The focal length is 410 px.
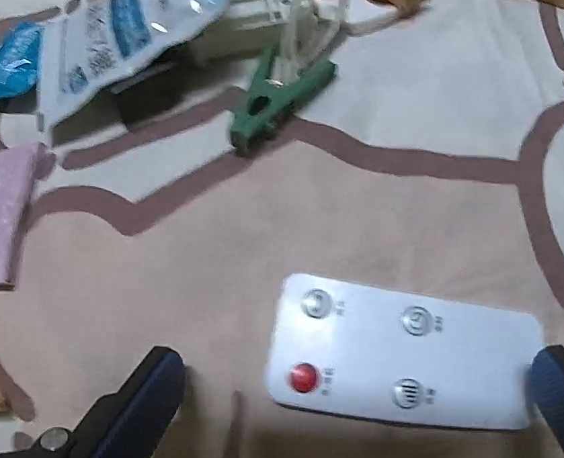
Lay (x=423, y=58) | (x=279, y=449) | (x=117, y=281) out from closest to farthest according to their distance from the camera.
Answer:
(x=279, y=449) → (x=117, y=281) → (x=423, y=58)

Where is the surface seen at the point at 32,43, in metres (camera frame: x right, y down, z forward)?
(-0.136, -0.095, 0.173)

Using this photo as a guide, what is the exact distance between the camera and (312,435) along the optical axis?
0.362ft

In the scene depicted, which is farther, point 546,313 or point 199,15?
point 199,15

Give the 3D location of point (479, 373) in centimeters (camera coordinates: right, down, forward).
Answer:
(5.7, 4.3, 10.7)

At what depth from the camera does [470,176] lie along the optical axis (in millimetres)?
137

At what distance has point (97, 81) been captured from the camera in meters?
0.149

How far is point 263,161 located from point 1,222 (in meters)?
0.116

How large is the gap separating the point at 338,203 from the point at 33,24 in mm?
217

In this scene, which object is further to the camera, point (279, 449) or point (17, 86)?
point (17, 86)

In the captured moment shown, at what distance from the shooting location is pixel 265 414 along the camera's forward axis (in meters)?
0.114

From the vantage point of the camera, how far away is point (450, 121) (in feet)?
0.482

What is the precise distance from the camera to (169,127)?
0.158m

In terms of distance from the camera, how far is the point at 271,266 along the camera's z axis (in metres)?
0.132

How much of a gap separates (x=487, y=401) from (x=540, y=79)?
143 millimetres

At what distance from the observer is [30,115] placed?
170 millimetres

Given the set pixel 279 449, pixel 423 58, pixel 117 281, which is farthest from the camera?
pixel 423 58

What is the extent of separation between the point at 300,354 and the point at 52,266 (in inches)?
3.91

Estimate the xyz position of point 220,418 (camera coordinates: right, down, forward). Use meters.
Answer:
(-0.020, 0.057, 0.115)

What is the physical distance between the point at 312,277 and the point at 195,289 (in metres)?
0.039

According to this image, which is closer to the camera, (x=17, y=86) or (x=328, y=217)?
(x=328, y=217)

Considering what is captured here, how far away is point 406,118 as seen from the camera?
14.9cm
